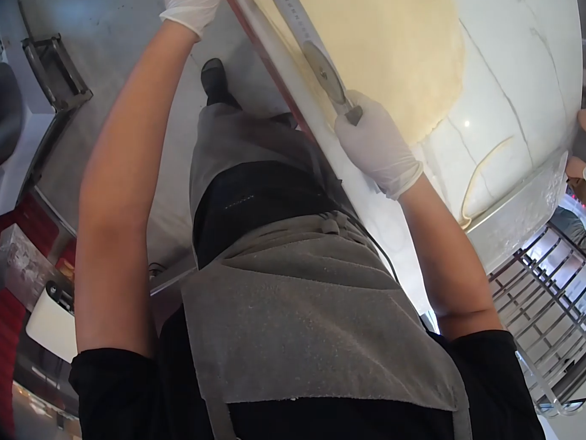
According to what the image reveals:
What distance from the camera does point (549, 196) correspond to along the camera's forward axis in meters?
0.628

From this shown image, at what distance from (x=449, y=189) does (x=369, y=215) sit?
7.92 inches

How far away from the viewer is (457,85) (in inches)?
13.69

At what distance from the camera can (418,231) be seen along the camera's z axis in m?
0.291

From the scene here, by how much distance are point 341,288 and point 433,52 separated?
0.377m

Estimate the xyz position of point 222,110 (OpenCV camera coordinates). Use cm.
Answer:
(-19.3, -27.8, 61.8)

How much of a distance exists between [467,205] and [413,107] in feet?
1.118

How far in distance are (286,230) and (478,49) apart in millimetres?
478

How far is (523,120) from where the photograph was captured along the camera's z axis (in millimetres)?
423

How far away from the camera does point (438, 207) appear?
0.262 m

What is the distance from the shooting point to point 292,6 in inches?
9.83

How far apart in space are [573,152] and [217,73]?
62.72 inches

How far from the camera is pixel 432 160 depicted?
0.450 metres

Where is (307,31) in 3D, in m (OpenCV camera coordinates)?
(0.009, -0.245, 0.276)

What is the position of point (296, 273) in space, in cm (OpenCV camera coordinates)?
(0.3, 5.5, 26.8)

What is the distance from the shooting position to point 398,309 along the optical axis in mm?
227

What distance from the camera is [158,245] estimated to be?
4.694ft
